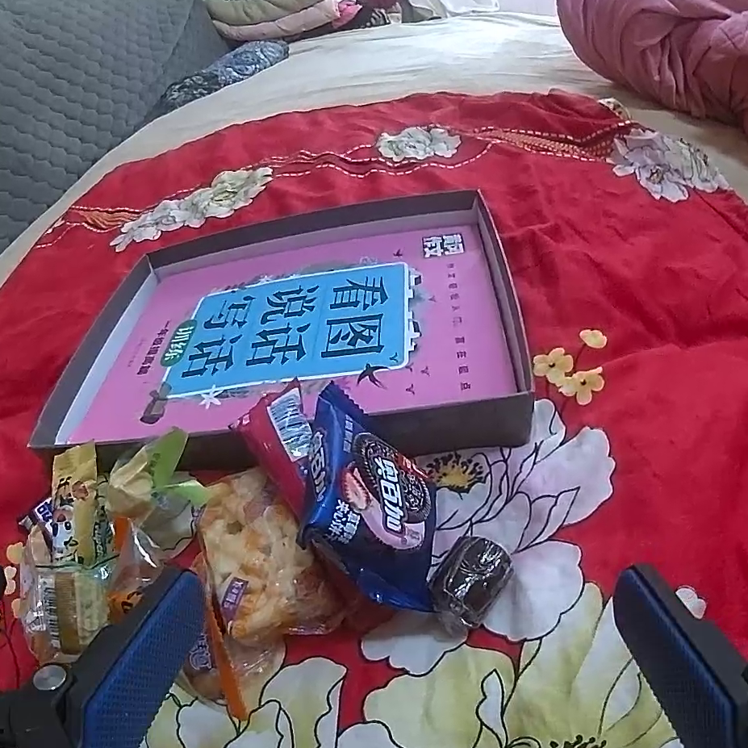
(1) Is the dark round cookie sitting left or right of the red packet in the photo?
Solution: right
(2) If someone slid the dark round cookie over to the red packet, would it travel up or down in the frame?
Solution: up
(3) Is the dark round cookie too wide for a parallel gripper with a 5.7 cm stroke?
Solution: Nope
